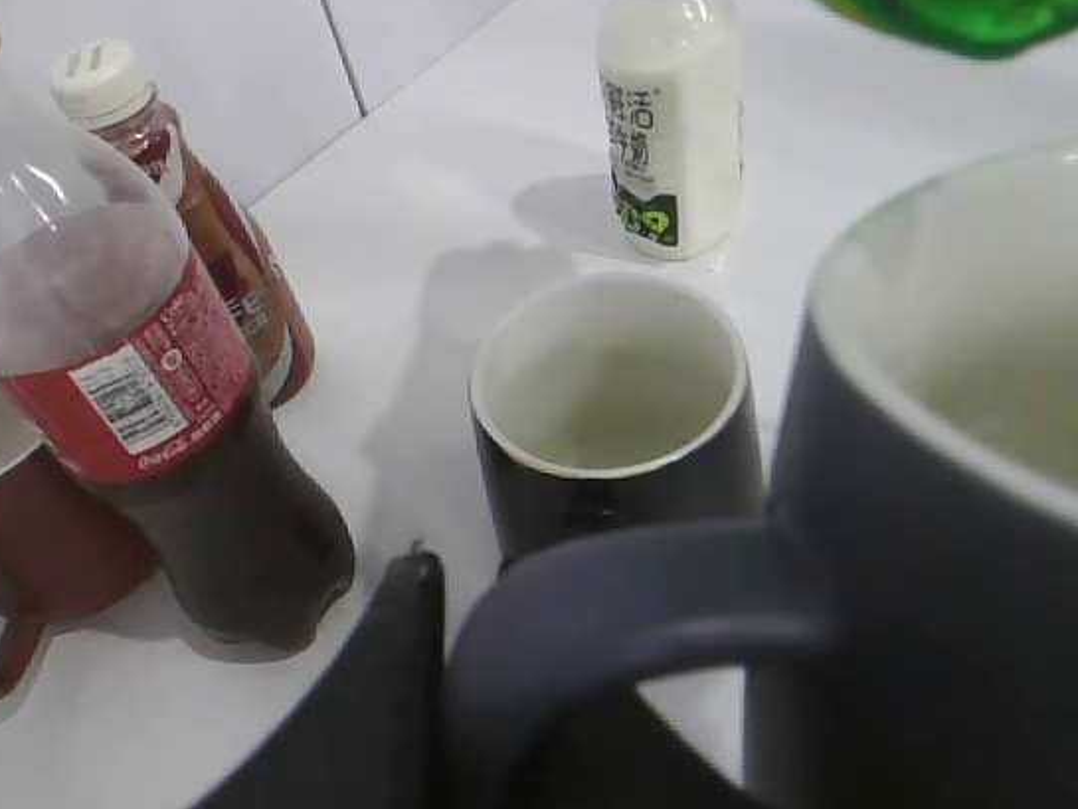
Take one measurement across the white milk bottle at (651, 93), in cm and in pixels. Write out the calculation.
True size ~ 5.6 cm
Opposite edges: (602, 93), (740, 93)
Apparent size = 740 - 602 = 138 px
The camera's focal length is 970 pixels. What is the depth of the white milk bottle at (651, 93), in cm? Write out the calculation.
Depth = focal length * true size / apparent size = 970 * 5.6 / 138 = 39.4 cm
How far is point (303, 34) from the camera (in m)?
0.535
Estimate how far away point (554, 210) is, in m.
0.479
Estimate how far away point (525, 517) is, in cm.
29.4
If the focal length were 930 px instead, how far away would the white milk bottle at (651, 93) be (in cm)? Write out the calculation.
Depth = focal length * true size / apparent size = 930 * 5.6 / 138 = 37.7 cm
